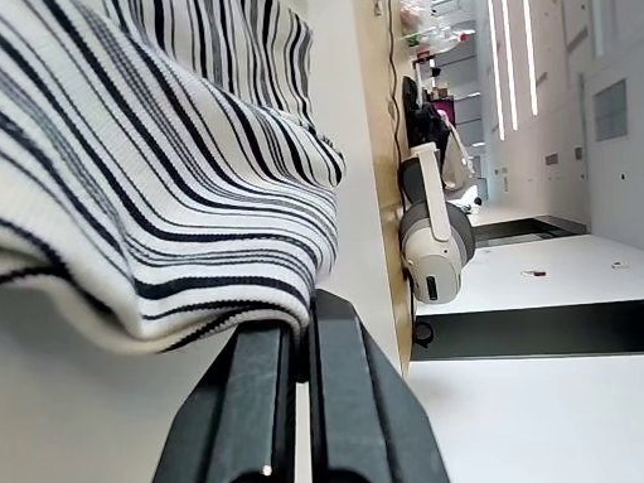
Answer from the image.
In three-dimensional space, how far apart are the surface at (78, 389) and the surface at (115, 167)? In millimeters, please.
50 millimeters
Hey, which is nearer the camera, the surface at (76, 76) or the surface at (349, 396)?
the surface at (349, 396)
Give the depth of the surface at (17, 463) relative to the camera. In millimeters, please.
70 millimeters
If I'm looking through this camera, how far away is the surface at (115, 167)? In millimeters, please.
88 millimeters
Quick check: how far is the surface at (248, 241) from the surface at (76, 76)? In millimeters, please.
52 millimeters
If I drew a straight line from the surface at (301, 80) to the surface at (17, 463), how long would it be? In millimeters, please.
202 millimeters
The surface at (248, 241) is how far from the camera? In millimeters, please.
97 millimeters
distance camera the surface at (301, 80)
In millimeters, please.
216 millimeters
